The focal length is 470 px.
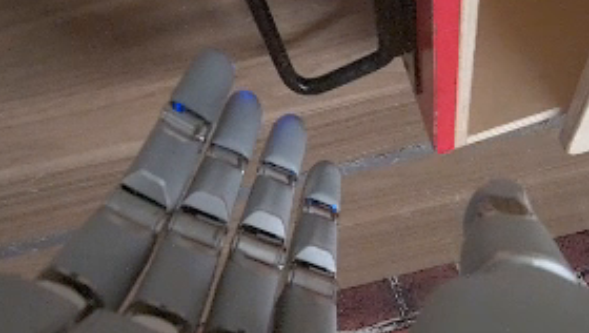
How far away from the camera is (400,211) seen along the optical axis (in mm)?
464

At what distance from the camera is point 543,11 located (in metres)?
0.231

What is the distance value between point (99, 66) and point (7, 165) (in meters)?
0.101

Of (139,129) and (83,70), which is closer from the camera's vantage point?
(83,70)

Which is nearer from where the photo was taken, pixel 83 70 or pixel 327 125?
pixel 83 70

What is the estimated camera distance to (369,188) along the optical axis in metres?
0.416

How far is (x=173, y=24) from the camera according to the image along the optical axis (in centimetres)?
25.1

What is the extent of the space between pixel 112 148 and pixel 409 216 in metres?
0.294

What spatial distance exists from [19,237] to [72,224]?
4.2 cm

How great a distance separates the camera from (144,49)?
25.9 cm

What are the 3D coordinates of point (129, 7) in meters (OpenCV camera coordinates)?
(-0.080, -0.069, 0.239)

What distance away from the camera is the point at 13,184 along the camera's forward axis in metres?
0.315

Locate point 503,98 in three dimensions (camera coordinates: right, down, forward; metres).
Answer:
(0.094, -0.027, 0.215)

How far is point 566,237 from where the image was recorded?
2.014 ft

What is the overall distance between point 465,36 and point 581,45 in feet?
0.289

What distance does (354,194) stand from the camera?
1.371 ft

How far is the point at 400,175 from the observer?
0.414 m

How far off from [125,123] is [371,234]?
0.937ft

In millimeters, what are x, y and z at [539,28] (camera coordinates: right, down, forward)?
(115, -58, 228)

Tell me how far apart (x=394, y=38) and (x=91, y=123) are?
18.6cm
